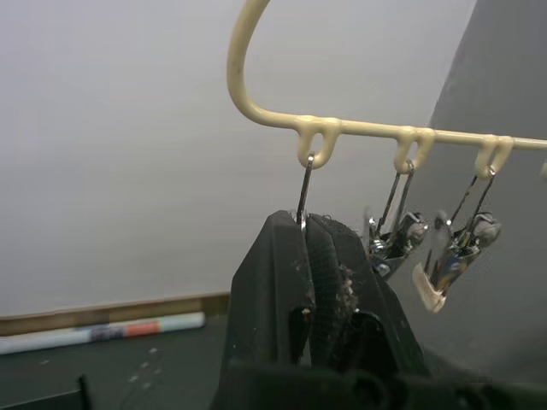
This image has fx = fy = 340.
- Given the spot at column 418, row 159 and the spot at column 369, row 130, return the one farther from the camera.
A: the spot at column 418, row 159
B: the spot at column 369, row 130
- A: the spot at column 418, row 159
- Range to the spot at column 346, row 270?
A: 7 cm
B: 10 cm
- A: 7 cm
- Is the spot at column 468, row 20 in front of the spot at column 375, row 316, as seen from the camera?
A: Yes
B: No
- B: No
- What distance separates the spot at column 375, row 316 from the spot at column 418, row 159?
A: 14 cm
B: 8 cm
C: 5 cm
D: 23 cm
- B: 8 cm
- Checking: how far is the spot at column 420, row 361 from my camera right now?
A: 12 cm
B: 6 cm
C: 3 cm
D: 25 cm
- B: 6 cm
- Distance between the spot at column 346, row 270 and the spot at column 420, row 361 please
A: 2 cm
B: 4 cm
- A: 2 cm
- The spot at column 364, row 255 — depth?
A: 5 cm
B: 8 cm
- B: 8 cm
